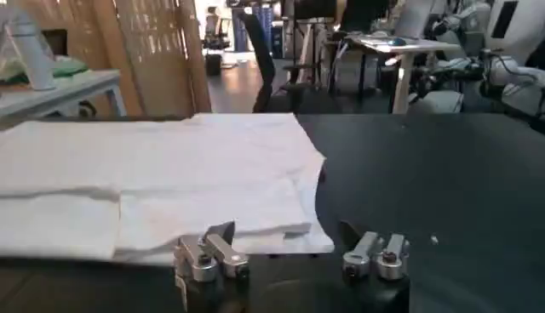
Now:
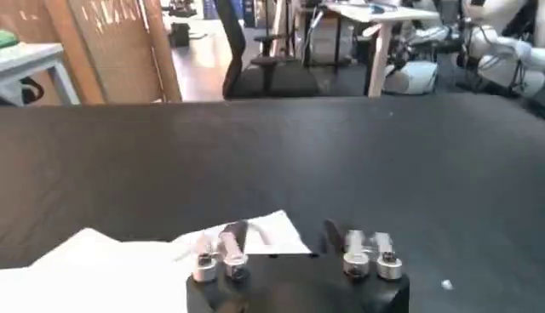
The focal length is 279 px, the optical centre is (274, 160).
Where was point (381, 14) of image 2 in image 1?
[403, 46]
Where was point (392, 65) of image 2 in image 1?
[415, 94]
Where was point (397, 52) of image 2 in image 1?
[420, 81]
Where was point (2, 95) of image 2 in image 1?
[64, 115]
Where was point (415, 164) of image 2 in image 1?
[426, 164]
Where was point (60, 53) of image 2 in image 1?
[118, 77]
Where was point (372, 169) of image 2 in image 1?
[389, 167]
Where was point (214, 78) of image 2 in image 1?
[243, 104]
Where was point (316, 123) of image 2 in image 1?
[342, 133]
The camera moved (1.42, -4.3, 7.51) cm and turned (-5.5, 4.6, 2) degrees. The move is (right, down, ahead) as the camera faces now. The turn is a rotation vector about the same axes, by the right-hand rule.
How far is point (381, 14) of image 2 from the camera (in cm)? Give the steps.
Match in image 1: (403, 46)
Lens distortion: small
Corrected for the turn = (403, 46) rotated by (5.5, -4.6, -2) degrees = (377, 14)
Parallax in x = 377 - 381 = -4 px, too small to triangulate
Depth by eye ≈ 133.3 cm
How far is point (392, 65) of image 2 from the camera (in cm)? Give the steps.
Match in image 1: (415, 94)
Lens distortion: small
Corrected for the turn = (415, 94) rotated by (5.5, -4.6, -2) degrees = (389, 63)
Parallax in x = 389 - 392 = -3 px, too small to triangulate
Depth by eye ≈ 168.9 cm
